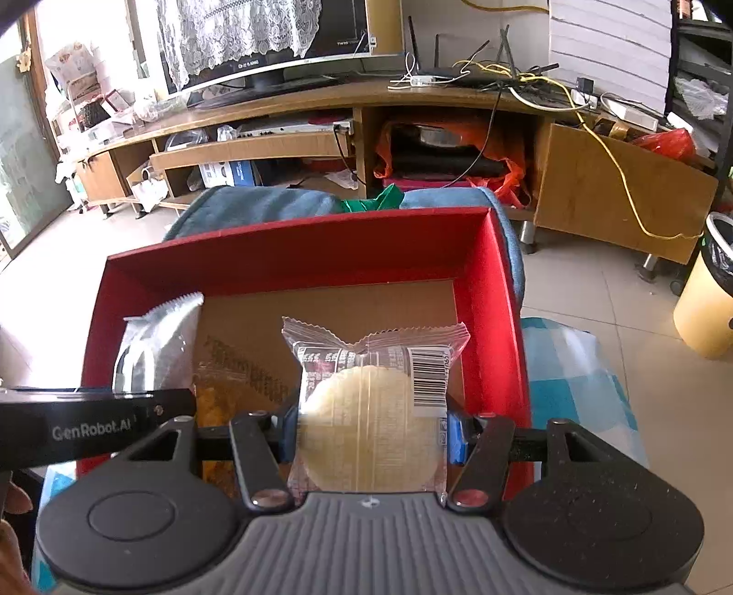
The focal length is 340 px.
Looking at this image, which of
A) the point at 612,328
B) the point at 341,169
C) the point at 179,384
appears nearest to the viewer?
the point at 179,384

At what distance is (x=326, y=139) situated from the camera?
2.139 feet

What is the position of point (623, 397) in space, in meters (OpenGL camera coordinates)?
(0.224, -0.070, -0.234)

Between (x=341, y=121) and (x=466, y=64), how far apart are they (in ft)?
1.241

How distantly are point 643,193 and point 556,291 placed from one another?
316 millimetres

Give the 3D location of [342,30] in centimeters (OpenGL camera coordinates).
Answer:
(-6.8, 73.1, -63.6)

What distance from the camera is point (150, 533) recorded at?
0.129 feet

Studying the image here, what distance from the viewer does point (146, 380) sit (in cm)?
14.7

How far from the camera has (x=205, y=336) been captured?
24.6 cm

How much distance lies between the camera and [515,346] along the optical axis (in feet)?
0.511

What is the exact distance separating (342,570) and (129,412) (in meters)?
0.110

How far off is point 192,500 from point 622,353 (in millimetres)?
779

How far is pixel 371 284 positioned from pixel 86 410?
19.9 cm

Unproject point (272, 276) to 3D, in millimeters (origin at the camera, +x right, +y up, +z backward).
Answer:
(-71, 31, -242)

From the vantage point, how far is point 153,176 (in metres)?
1.002

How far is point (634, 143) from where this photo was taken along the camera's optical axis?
0.453 meters

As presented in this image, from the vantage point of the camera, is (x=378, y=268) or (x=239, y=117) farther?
(x=239, y=117)

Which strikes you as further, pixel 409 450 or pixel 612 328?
pixel 612 328

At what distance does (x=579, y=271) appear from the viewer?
2.454 feet

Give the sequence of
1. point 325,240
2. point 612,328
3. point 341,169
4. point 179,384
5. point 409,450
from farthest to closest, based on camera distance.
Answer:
point 341,169, point 612,328, point 325,240, point 179,384, point 409,450

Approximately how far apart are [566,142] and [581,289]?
35.8 centimetres

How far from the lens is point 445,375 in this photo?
12.0 centimetres

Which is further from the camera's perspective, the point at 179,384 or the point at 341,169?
the point at 341,169
